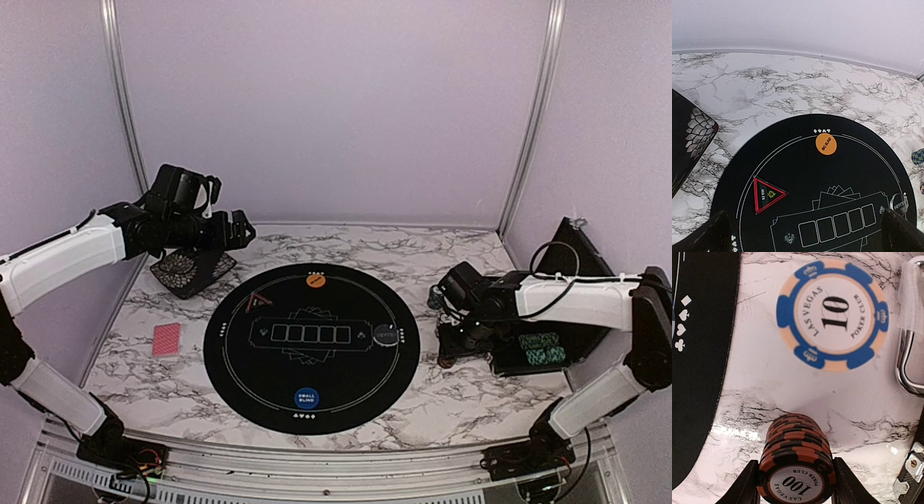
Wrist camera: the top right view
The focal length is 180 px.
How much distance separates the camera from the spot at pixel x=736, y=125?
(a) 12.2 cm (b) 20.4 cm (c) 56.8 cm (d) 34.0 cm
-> (d)
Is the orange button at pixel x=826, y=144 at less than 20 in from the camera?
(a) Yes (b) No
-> (a)
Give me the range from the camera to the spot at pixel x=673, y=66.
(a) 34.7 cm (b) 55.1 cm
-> (a)
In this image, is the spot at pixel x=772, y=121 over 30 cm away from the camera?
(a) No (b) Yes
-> (b)
